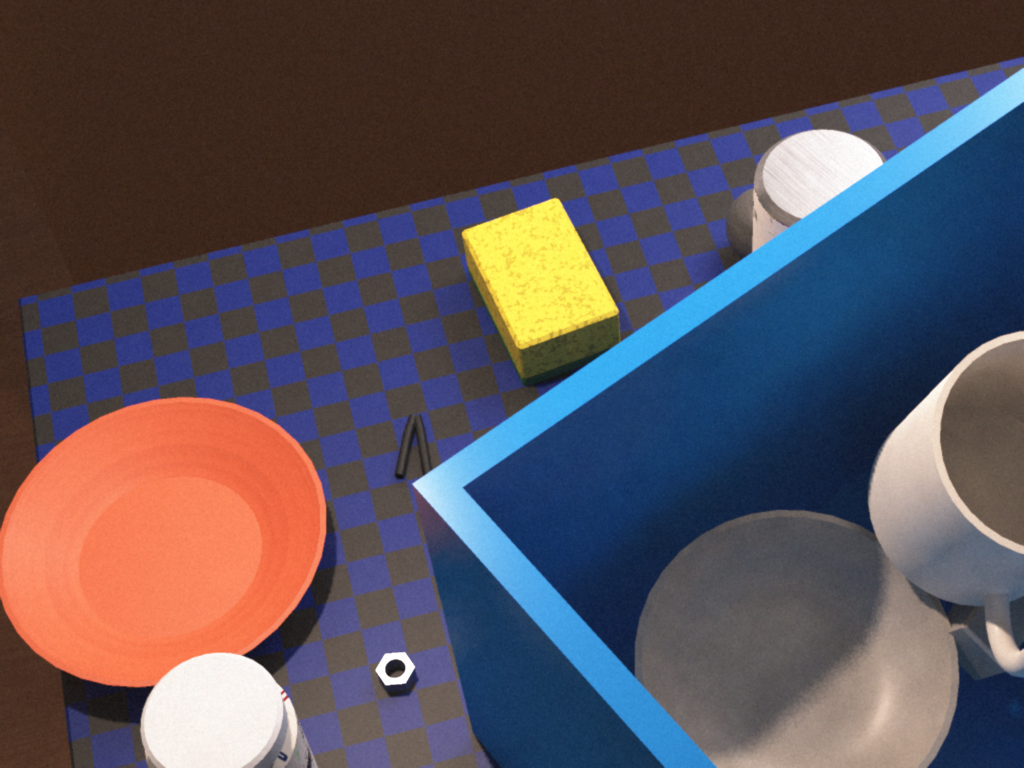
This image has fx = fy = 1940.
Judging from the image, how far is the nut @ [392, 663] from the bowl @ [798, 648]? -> Approximately 204mm.
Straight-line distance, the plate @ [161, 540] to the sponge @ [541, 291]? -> 233mm
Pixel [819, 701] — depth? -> Pixel [819, 701] sits about 830mm away.
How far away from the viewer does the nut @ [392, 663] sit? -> Around 930mm.
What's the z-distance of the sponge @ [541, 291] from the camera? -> Around 1011mm.
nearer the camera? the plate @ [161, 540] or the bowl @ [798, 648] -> Closer: the bowl
